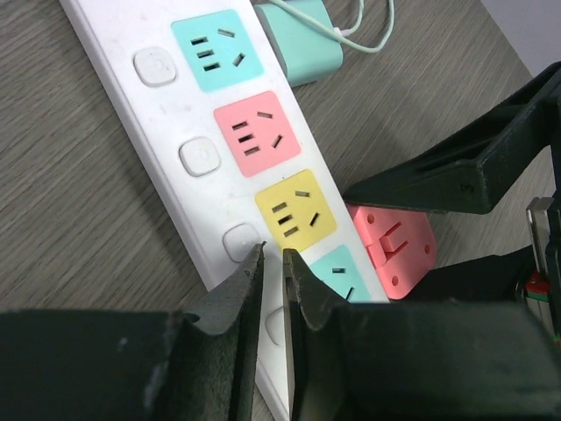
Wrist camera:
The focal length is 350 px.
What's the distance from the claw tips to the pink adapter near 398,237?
Roughly 8.7cm.
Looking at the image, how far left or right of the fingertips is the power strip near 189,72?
Left by 3.6cm.
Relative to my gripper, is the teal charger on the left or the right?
Right.
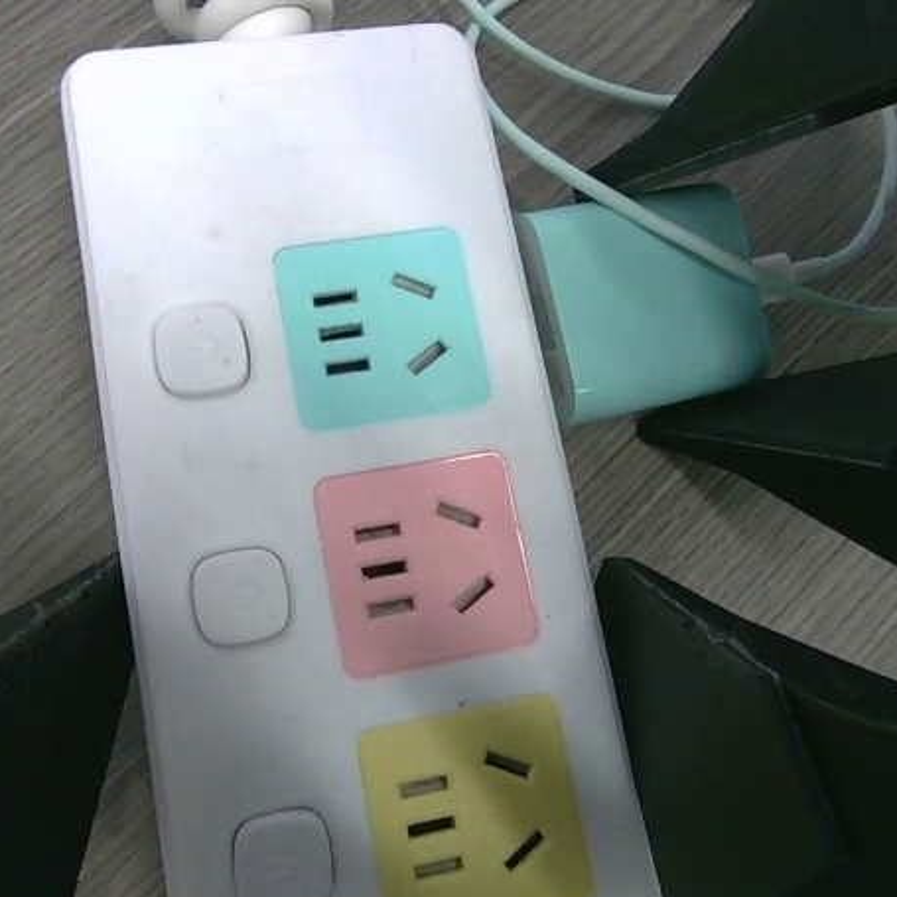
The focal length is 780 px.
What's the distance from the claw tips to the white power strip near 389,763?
Roughly 4.0cm.
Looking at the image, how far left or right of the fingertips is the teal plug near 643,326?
Right by 4.9cm.
